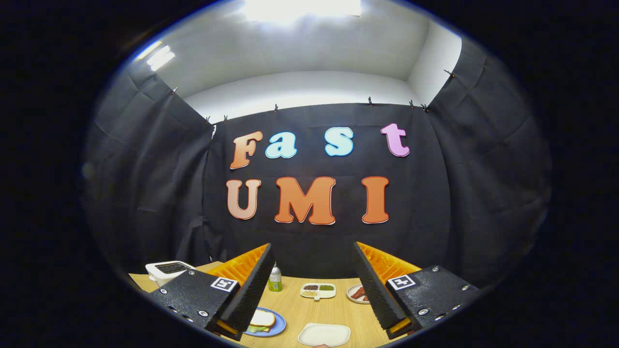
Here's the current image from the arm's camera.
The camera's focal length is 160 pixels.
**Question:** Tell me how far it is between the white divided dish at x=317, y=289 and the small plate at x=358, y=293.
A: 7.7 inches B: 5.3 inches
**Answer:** A: 7.7 inches

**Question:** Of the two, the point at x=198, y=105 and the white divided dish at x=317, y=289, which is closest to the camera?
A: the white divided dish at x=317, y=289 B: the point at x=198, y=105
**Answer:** A: the white divided dish at x=317, y=289

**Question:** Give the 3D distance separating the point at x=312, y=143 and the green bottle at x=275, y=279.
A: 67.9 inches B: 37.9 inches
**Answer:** B: 37.9 inches

